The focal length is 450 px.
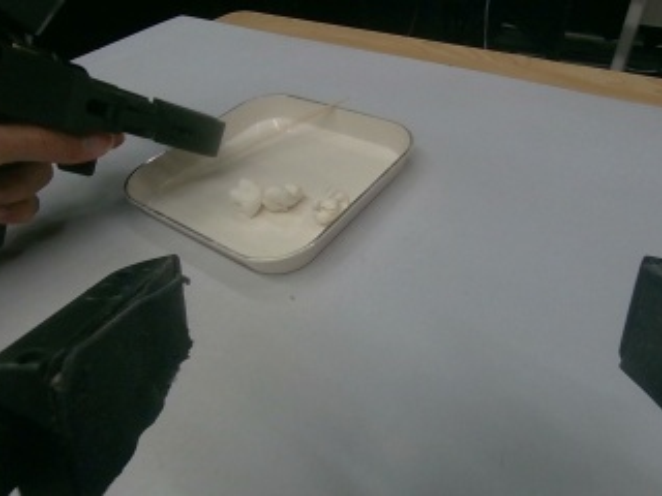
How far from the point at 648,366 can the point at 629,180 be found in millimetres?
233

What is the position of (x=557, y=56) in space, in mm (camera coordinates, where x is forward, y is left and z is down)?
(1534, -800, -677)

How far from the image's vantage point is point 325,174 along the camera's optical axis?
304 millimetres

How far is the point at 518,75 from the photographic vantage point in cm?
42.3

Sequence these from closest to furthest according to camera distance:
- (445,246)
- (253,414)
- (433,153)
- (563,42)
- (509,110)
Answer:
(253,414), (445,246), (433,153), (509,110), (563,42)

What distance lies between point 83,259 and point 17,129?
79 mm

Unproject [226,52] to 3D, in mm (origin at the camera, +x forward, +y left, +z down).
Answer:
(495, 113, -213)

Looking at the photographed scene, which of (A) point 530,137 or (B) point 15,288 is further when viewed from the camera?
(A) point 530,137

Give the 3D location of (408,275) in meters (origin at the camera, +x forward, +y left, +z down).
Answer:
(0.233, -0.041, 0.015)

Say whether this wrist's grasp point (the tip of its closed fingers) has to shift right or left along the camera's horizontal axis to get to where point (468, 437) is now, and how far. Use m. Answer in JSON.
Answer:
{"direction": "right", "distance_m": 0.038}

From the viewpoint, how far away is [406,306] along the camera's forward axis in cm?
21.8

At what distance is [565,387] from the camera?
0.178 meters

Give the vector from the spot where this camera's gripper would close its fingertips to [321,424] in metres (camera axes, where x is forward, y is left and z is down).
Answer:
(0.071, 0.019, 0.065)

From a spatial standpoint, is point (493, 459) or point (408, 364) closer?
point (493, 459)

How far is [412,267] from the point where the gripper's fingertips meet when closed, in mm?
128

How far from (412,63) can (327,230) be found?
0.258 meters

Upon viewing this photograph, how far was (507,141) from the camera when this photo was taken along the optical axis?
30.9 centimetres

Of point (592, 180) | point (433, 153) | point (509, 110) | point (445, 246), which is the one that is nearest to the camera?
point (445, 246)

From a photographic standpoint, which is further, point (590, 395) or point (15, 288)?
point (15, 288)

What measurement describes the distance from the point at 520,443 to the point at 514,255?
0.331 feet

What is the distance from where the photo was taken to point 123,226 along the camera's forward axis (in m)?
0.293

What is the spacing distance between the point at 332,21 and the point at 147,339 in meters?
1.573

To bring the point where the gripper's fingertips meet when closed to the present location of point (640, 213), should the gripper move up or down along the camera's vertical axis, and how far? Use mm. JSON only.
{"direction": "up", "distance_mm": 26}

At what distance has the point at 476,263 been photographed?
0.232m

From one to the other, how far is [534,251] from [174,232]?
210 mm

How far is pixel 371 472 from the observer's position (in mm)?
166

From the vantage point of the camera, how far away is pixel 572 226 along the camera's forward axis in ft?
0.795
